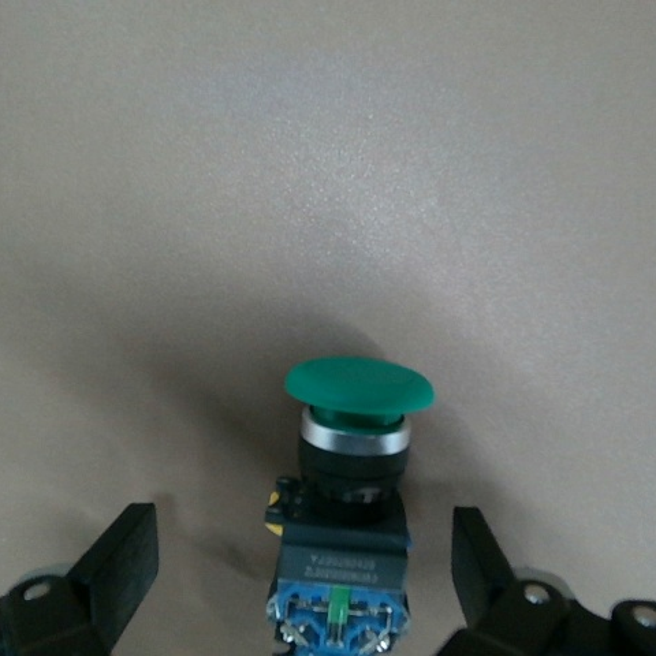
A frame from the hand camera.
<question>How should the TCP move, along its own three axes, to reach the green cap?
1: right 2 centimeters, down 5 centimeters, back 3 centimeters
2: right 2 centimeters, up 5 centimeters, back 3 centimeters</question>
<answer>2: right 2 centimeters, up 5 centimeters, back 3 centimeters</answer>
